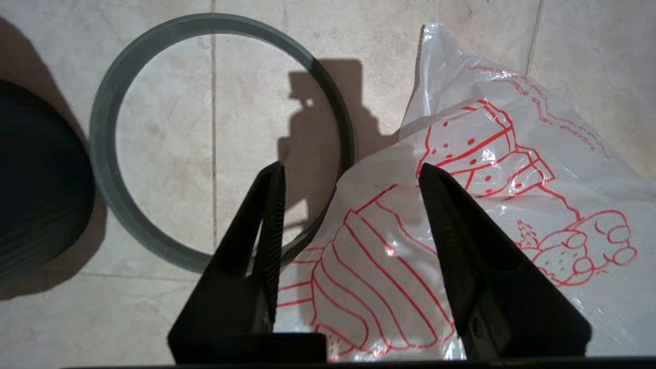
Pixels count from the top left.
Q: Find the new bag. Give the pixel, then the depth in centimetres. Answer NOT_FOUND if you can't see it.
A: <461, 154>, 23.8 centimetres
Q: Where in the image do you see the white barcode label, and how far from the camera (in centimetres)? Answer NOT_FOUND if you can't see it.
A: NOT_FOUND
